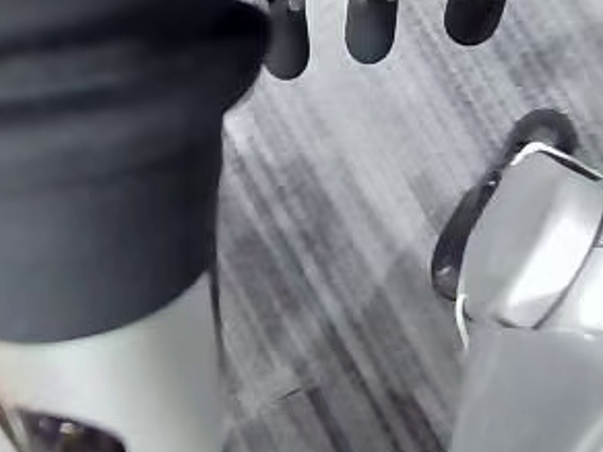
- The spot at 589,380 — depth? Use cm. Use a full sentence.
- From the viewpoint of this photo, the spot at 589,380 is 15.0 cm away.
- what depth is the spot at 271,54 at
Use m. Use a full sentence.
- The z-distance from the camera to the spot at 271,54 is 0.161 m.
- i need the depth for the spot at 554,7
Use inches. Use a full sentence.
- From the lens, the spot at 554,7 is about 20.9 in away.
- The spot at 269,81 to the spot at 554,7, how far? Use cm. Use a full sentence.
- Going straight from the spot at 269,81 to the spot at 554,7 covers 28.3 cm.
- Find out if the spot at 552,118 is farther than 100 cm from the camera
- No.
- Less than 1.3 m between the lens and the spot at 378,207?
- Yes.
